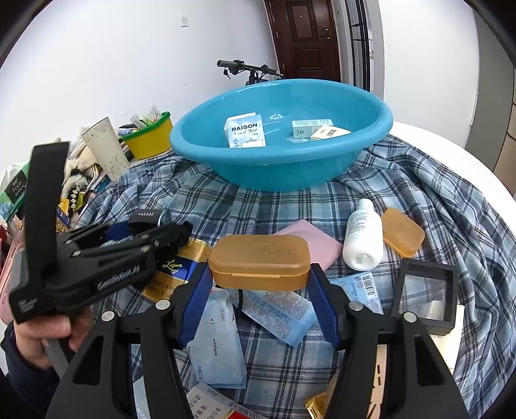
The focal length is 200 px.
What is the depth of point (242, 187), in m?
0.282
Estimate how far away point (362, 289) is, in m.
0.144
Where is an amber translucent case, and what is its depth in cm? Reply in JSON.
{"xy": [259, 258], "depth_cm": 11.2}
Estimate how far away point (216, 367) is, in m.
0.124
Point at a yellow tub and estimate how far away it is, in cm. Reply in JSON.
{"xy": [150, 139], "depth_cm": 42.3}
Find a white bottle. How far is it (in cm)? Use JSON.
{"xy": [362, 238], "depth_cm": 15.3}
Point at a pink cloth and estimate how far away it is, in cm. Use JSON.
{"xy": [319, 240], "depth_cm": 18.1}
